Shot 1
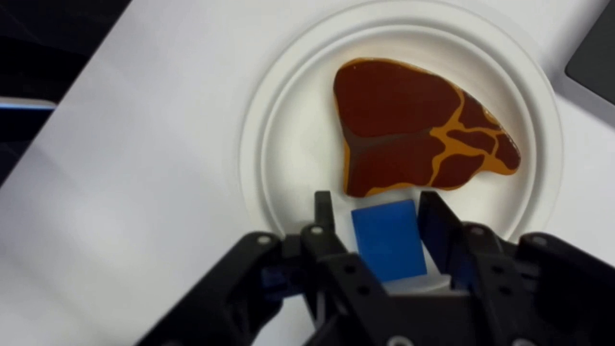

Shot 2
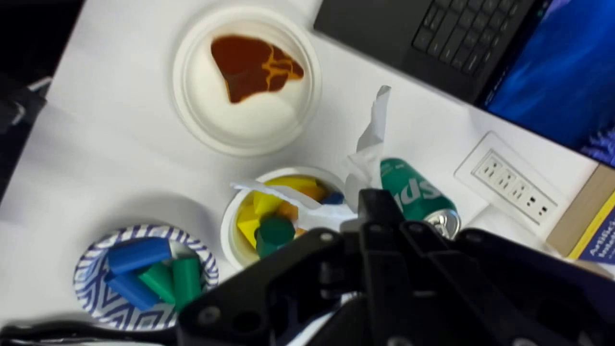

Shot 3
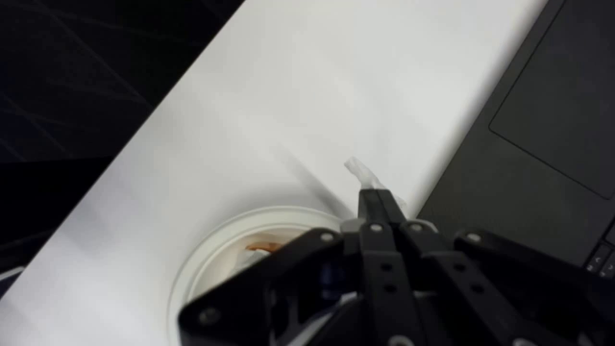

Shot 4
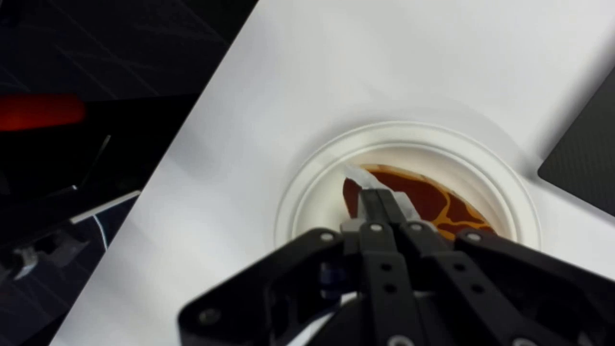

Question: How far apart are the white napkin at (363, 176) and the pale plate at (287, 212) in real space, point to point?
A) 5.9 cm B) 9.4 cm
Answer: A

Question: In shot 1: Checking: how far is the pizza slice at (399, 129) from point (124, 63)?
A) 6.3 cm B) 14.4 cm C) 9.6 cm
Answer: B

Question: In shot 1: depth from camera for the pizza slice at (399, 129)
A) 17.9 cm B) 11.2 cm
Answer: A

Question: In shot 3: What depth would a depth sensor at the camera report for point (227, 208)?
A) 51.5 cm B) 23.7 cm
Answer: B

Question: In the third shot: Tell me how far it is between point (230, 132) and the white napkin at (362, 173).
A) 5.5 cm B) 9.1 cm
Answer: B

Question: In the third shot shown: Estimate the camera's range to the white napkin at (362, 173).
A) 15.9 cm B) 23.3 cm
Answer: B

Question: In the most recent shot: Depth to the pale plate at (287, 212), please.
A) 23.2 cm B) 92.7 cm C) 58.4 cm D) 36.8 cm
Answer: A

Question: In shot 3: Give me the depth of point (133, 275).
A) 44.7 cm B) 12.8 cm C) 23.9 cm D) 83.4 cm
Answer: C

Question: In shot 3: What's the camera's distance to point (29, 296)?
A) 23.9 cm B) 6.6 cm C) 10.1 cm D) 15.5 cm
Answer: A

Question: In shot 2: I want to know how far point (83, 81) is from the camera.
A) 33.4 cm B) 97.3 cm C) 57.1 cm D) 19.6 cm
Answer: A

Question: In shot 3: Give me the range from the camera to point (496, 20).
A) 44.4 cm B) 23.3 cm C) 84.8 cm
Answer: B

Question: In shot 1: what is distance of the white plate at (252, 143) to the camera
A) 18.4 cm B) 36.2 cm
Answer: A

